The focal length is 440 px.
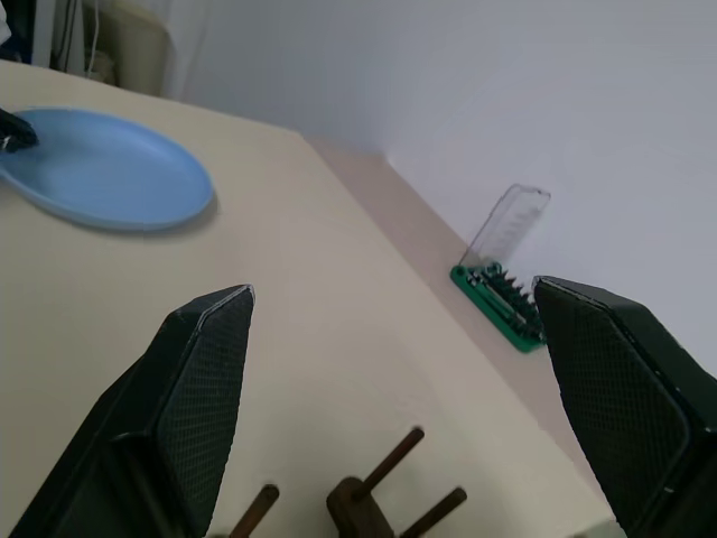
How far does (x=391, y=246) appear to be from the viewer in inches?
24.56

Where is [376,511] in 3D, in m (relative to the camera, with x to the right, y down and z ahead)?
(0.015, 0.152, 0.275)

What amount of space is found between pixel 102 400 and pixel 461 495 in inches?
8.42

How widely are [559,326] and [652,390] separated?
1.09 inches

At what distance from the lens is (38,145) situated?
1.360ft

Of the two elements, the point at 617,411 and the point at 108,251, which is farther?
the point at 108,251

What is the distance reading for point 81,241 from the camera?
0.356m

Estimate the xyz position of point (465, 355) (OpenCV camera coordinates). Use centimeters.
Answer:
(12.5, 9.7, 49.2)

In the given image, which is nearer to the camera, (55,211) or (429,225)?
(55,211)

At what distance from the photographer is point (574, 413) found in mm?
86

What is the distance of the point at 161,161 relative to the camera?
49.3cm

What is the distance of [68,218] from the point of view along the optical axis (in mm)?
361

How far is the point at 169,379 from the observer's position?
0.063 metres

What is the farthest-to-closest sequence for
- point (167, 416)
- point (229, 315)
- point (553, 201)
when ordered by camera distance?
point (553, 201) > point (229, 315) > point (167, 416)

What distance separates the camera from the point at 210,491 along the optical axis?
7.3cm

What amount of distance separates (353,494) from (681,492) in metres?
0.247
